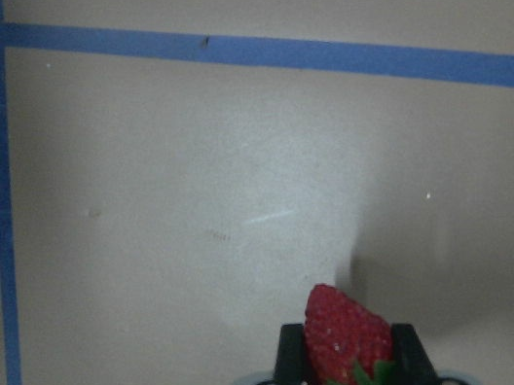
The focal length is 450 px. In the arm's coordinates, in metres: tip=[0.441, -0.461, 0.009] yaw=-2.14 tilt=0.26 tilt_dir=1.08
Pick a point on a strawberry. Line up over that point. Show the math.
Strawberry: pixel (351, 366)
Going straight down, the gripper lands at: (346, 352)
Gap right in the picture ≈ 0.007 m
Gap up in the picture ≈ 0.011 m, ignoring height (the point only appears below the landing spot because of the viewpoint)
Picture right, in the arm's axes = (cos(yaw), sin(yaw)) = (cos(-2.14), sin(-2.14)) = (-0.539, -0.842)
Picture up, in the arm's axes = (-sin(yaw), cos(yaw)) = (0.842, -0.539)
Move = gap right * picture right + gap up * picture up = 0.007 * (-0.539, -0.842) + 0.011 * (0.842, -0.539) = (0.005, -0.012) m
Target = tip + move = (0.441, -0.461) + (0.005, -0.012) = (0.446, -0.473) m
Distance to move = sqrt(0.005^2 + (-0.012)^2) = 0.013 m
Lined up before moving (within 0.02 m)? 0.013 < 0.02, so yes
